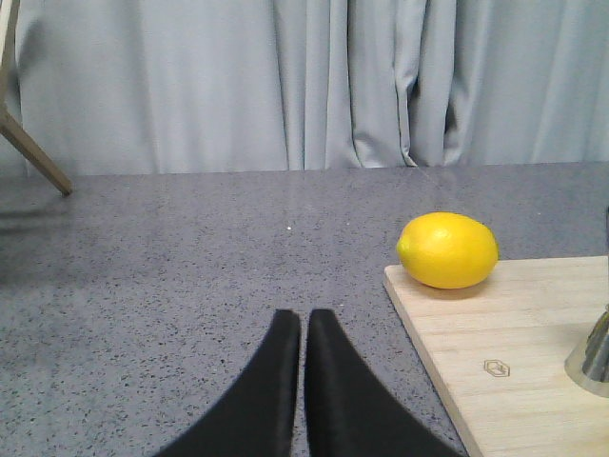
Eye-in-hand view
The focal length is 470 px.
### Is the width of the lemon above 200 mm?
No.

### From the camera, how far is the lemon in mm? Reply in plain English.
Depth: 368 mm.

